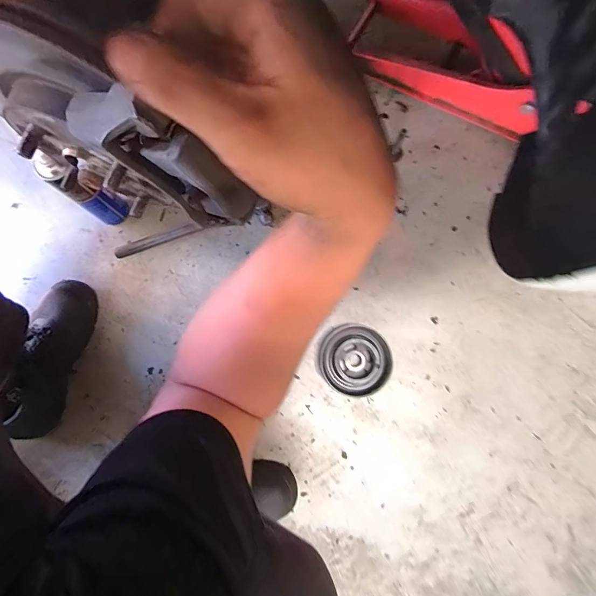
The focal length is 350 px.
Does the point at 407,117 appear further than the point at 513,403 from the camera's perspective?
Yes

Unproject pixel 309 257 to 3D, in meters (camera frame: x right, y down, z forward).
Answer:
(0.007, -0.024, 0.201)

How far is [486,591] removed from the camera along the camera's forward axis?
604mm

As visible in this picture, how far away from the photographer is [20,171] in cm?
79.0

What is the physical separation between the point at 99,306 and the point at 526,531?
0.935m

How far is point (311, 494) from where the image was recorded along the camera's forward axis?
65.8 centimetres

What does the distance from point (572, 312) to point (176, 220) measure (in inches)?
33.17

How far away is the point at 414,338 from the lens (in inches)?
27.85

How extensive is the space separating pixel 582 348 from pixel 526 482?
28.1 cm

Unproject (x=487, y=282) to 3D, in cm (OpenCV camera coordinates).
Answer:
(39.3, -3.2, 71.8)

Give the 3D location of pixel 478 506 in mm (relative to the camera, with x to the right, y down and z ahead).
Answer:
(328, 381, 631)

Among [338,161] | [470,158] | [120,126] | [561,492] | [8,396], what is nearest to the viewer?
[338,161]

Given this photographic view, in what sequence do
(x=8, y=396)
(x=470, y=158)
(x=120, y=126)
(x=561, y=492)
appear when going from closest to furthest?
(x=120, y=126) → (x=8, y=396) → (x=561, y=492) → (x=470, y=158)

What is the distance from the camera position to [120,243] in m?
0.761

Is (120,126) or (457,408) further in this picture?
(457,408)

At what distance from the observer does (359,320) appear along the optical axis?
0.709 meters

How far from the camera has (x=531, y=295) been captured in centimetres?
69.9

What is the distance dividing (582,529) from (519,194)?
0.687 metres

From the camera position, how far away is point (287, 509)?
620 mm

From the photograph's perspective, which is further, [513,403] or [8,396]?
[513,403]

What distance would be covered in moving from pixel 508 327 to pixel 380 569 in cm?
51.7

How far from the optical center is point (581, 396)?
2.192 feet

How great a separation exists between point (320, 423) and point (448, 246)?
45.3 cm
